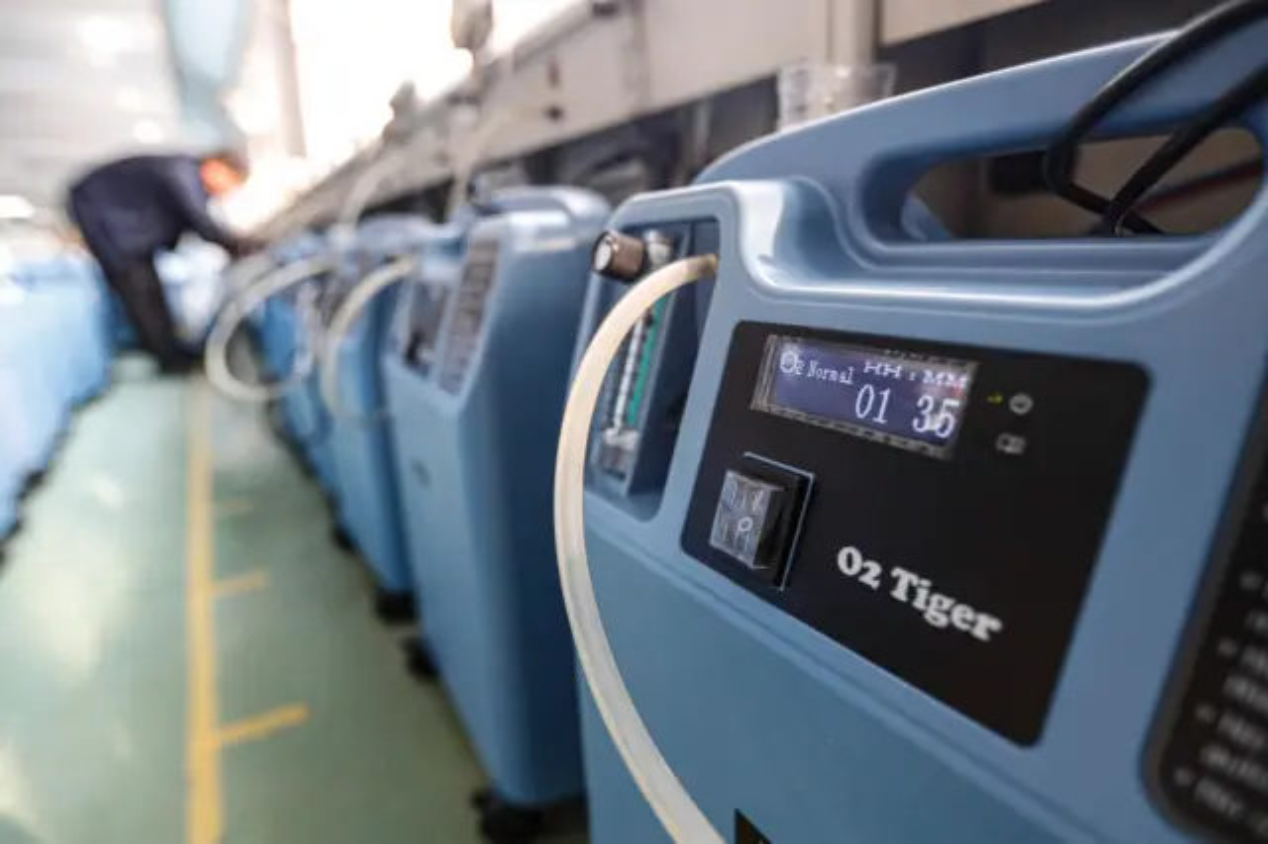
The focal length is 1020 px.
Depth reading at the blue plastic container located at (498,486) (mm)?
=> 976 millimetres
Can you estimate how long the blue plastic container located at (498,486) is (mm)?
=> 598 millimetres
